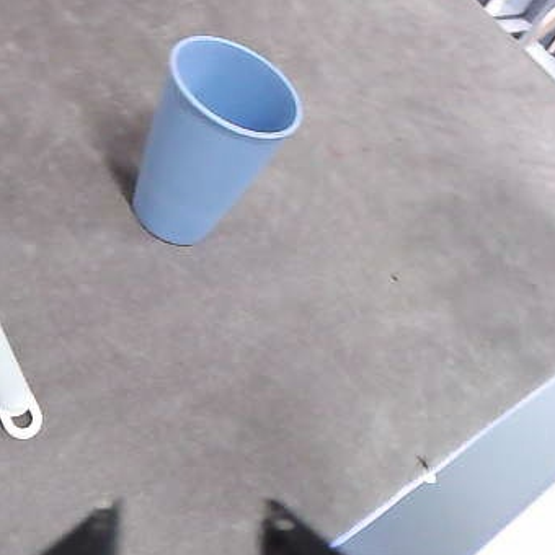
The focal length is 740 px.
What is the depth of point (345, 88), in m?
0.709
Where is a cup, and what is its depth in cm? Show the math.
Position in the image: (239, 90)
Endpoints: (191, 243), (246, 48)
Apparent size = √((246 − 191)² + (243 − 48)²) = 203 px
Actual size ≈ 12.3 cm
Distance = focal length × actual size / apparent size = 740 × 12.3 / 203 = 44.8 cm
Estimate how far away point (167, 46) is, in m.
0.629
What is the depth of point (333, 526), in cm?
42.0
